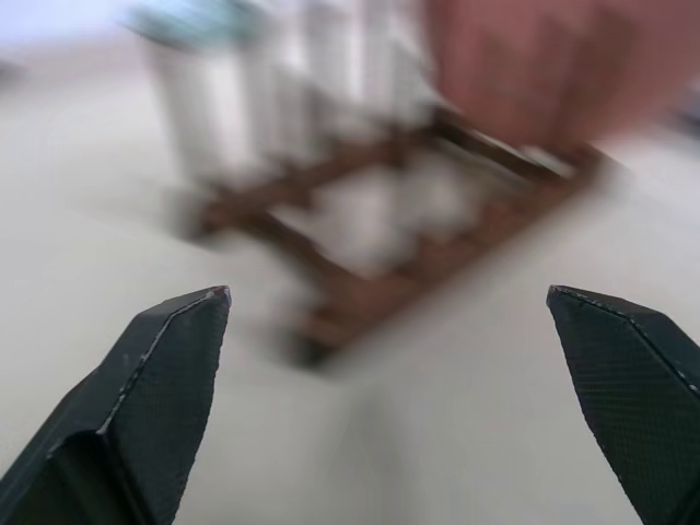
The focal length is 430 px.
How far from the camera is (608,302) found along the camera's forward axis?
8.3cm

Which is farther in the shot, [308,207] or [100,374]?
[308,207]

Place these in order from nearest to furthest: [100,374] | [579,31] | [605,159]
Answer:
[100,374] → [579,31] → [605,159]

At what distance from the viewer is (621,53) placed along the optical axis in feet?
0.599

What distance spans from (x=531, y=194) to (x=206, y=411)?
0.612 feet

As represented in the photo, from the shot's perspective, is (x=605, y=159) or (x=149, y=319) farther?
(x=605, y=159)

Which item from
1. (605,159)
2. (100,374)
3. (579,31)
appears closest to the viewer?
(100,374)

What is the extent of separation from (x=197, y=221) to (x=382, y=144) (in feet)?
0.388

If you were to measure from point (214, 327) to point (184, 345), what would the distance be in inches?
0.62

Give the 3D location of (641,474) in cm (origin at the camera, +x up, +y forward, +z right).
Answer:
(-3.5, 6.9, 4.8)

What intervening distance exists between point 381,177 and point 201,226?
112mm

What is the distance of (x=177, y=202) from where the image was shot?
9.52 inches

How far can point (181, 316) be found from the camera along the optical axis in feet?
0.251

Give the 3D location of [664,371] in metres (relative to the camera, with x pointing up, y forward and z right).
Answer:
(-0.016, 0.064, 0.048)

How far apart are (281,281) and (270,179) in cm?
6.3

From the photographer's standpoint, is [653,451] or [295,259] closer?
[653,451]

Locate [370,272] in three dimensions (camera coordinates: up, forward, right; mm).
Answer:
(-3, 171, 9)

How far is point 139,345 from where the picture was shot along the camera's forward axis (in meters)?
0.067

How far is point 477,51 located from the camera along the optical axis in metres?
0.228

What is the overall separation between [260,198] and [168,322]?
0.152m

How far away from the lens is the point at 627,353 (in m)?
0.073

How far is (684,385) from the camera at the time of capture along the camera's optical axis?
0.197 feet

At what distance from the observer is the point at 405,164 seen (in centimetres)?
27.4
